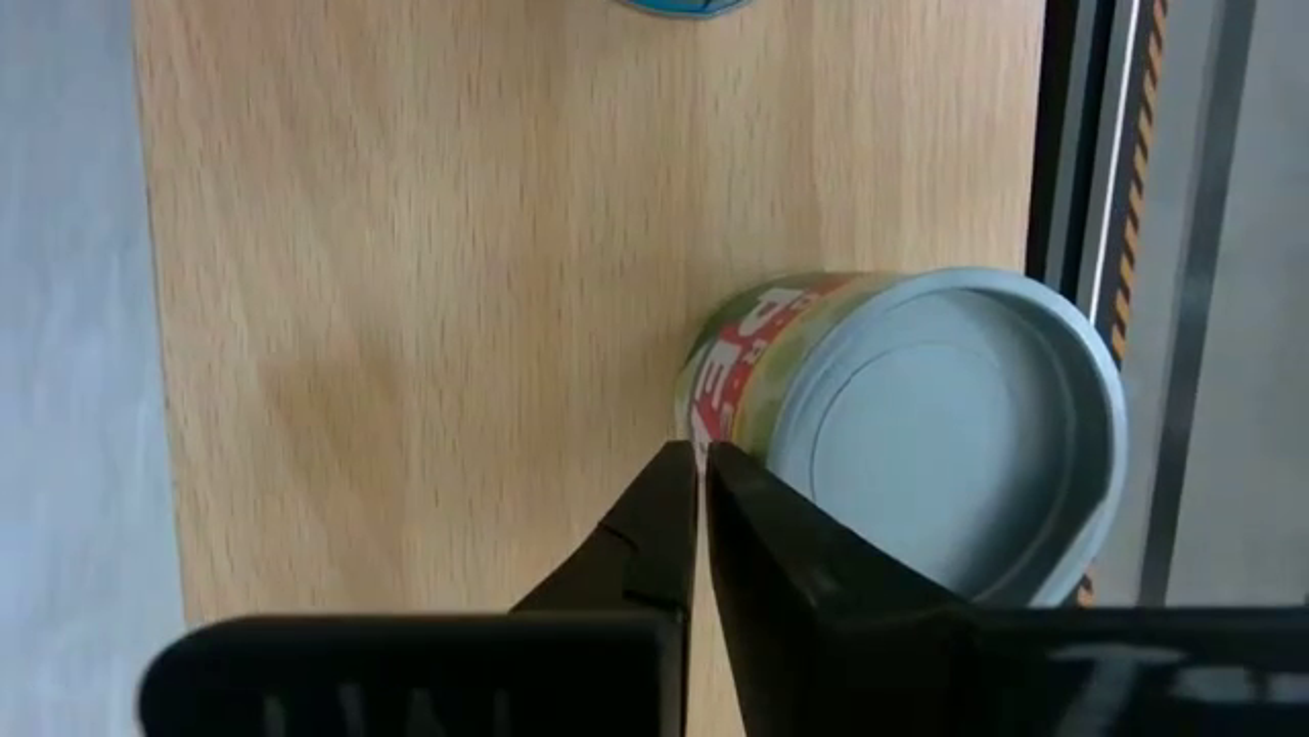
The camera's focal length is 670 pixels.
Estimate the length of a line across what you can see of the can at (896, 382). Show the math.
Real size: about 8.1 cm
Edges: (737, 294), (1115, 503)
Size in pixels = sqrt((1115 - 737)^2 + (503 - 294)^2) = 432 px
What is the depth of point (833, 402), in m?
0.108
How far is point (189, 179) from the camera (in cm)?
12.9
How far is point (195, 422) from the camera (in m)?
0.134
